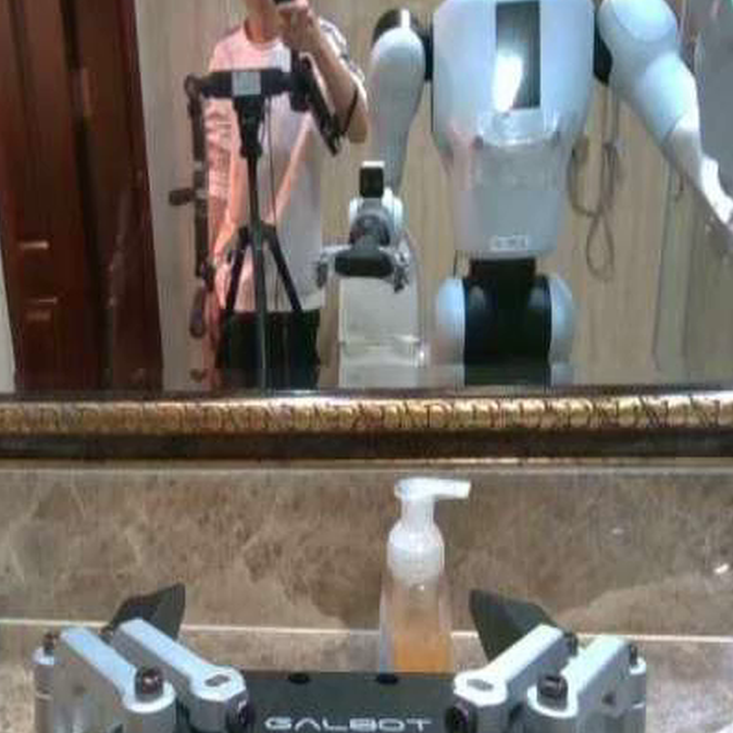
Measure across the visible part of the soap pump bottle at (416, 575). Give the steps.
Real size ≈ 4.6 cm
Edge pixels: (385, 572), (446, 578)
Size in the image = sqrt((446 - 385)^2 + (578 - 572)^2) = 61 px
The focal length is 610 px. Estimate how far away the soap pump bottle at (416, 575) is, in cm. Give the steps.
Distance = focal length * real size / size in the image = 610 * 4.6 / 61 = 46.0 cm
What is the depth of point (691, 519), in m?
0.542
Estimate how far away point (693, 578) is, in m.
0.552
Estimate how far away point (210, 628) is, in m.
0.612
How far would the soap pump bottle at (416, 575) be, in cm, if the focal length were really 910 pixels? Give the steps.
Distance = focal length * real size / size in the image = 910 * 4.6 / 61 = 68.6 cm
